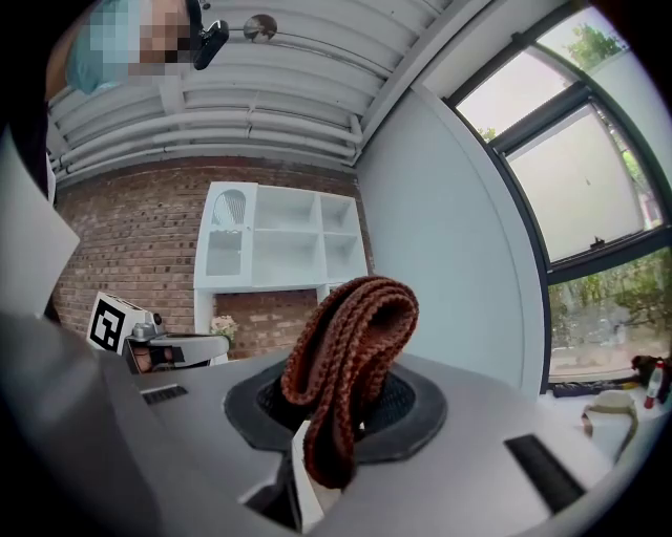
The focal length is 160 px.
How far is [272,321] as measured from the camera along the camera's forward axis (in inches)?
41.13

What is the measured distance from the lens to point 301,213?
126.2 cm

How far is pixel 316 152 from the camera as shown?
137.7 centimetres

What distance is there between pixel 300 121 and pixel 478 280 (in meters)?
1.692

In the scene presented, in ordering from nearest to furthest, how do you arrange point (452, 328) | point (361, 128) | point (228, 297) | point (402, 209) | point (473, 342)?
point (473, 342) → point (452, 328) → point (228, 297) → point (402, 209) → point (361, 128)

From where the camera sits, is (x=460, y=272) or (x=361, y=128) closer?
(x=460, y=272)

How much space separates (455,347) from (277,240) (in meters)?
1.319

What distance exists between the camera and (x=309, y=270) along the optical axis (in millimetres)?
1172

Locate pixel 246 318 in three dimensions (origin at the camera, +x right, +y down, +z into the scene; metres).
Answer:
(-0.631, 0.354, 0.980)

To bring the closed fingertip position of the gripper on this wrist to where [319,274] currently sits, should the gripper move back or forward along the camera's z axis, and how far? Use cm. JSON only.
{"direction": "forward", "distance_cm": 88.8}

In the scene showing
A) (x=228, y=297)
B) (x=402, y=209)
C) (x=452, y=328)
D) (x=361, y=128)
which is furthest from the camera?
(x=361, y=128)

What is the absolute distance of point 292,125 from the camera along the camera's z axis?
1025 mm

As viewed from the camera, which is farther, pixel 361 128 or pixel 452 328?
pixel 361 128

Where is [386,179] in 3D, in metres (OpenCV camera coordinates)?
(0.443, -0.789, 1.294)

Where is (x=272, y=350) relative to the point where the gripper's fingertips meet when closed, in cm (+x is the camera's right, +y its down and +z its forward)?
(-45.0, 53.4, 88.5)

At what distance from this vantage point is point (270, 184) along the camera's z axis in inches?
51.23

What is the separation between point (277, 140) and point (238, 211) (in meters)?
0.863

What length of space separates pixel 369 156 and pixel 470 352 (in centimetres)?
192.7

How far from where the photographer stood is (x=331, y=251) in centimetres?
127.4

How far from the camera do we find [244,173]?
122.4cm

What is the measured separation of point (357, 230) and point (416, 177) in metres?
0.593

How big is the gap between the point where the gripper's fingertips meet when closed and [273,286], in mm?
807

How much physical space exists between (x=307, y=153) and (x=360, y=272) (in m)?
1.274

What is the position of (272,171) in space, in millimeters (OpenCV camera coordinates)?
(-634, -931, 1342)

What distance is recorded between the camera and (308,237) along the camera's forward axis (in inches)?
41.29

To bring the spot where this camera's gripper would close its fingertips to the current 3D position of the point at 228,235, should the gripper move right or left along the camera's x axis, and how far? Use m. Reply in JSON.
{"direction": "left", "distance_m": 0.595}
